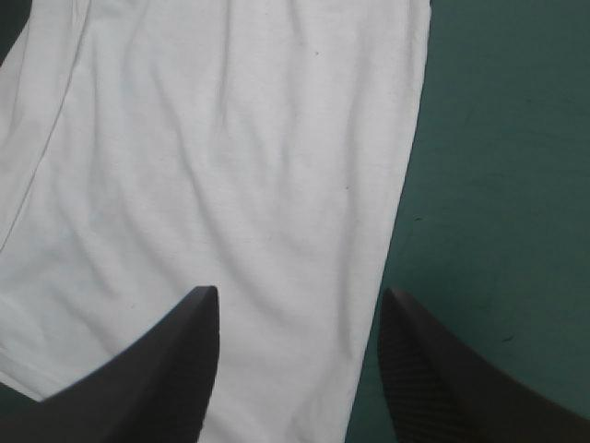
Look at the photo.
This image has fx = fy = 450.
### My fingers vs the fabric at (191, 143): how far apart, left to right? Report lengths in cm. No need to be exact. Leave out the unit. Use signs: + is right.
-8

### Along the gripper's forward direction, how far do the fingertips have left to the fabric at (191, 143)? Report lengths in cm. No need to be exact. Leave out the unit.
26

